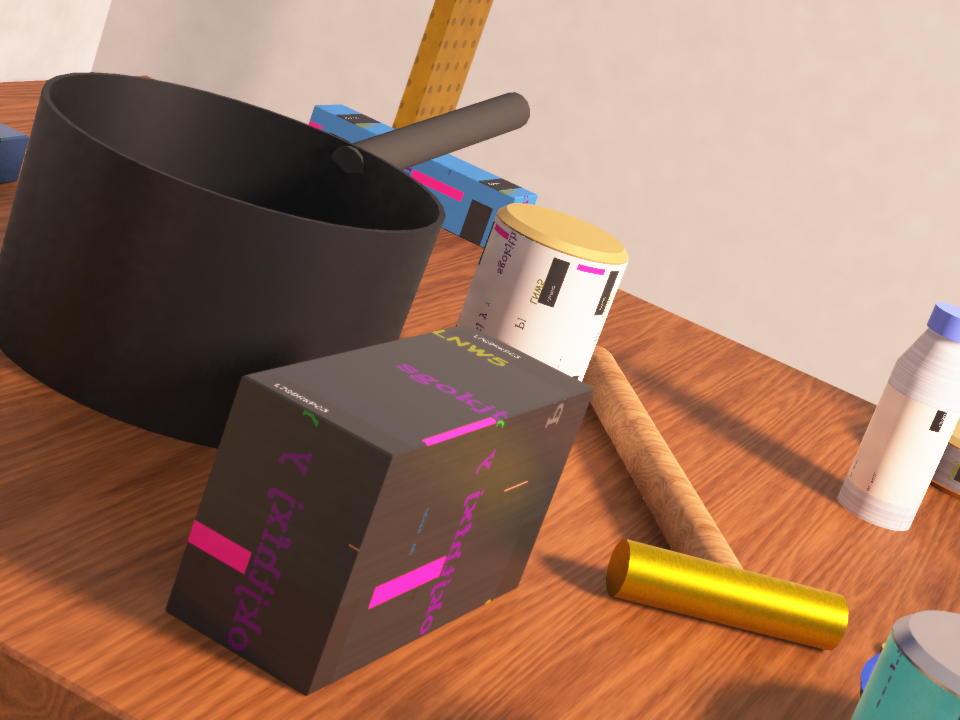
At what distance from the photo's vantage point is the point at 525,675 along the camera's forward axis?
0.794m

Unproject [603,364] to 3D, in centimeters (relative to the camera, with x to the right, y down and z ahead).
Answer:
(7.2, 0.3, 115.3)

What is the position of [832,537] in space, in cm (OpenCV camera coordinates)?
(19.2, 9.7, 108.2)

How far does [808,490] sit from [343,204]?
321mm

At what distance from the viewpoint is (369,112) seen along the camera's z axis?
168.66 inches

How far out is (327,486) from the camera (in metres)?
0.701

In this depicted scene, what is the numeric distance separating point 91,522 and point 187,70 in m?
3.752

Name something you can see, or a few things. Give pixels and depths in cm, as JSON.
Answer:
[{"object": "pot", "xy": [198, 266], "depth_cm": 86.9}, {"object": "box", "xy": [373, 500], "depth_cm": 69.3}]

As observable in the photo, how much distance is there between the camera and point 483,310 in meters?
1.042

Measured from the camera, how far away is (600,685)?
0.809 meters

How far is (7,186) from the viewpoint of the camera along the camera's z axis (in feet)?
3.821

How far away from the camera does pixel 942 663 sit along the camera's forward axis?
2.126 feet

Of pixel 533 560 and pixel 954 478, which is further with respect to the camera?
pixel 954 478

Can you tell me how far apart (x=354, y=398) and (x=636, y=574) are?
0.213m

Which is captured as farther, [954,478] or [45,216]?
[954,478]

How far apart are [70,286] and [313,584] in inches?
9.71

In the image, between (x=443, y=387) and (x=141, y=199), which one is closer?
(x=443, y=387)

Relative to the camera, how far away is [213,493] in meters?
0.723
